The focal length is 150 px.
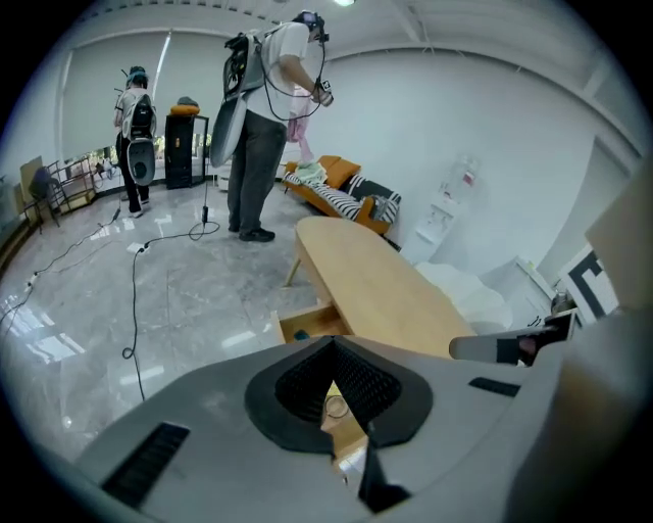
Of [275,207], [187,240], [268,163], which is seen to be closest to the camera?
[268,163]

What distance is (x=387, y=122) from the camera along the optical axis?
57.89 inches

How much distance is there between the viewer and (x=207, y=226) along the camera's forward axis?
1.14m

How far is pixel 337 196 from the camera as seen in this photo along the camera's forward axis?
1636 mm

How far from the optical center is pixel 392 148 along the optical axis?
5.085 feet

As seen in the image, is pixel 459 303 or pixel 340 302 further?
pixel 459 303

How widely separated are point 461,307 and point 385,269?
921mm

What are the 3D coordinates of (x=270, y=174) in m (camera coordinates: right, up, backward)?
(-0.386, 0.582, -0.915)

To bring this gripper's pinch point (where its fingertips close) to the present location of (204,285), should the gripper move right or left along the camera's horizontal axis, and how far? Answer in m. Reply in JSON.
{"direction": "left", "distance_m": 0.716}

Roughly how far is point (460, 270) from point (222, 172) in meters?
3.48

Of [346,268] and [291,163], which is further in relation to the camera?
[291,163]

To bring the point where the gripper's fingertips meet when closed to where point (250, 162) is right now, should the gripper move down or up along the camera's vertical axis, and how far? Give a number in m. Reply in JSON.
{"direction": "up", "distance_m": 0.682}

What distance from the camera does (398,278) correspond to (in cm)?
56.6

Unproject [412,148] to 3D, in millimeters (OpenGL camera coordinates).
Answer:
(945, 1275, -1391)

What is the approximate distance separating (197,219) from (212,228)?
0.26 meters

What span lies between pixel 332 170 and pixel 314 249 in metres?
1.91

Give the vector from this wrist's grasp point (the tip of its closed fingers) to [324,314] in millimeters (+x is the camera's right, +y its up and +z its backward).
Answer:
(-19, -101, -329)

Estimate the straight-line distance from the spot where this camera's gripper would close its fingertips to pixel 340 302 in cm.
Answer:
29.0

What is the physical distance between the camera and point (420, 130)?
1250 millimetres

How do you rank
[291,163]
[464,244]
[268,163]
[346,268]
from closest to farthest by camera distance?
[346,268], [268,163], [464,244], [291,163]

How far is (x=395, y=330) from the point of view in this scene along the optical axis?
1.215 feet

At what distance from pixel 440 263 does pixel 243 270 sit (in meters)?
1.87

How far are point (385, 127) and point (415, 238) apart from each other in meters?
1.47

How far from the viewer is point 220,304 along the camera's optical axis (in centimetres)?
69.5

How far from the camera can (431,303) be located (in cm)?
50.0

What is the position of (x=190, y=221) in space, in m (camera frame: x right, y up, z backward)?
(-1.277, 0.373, -1.121)

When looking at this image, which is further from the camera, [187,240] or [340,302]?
[187,240]
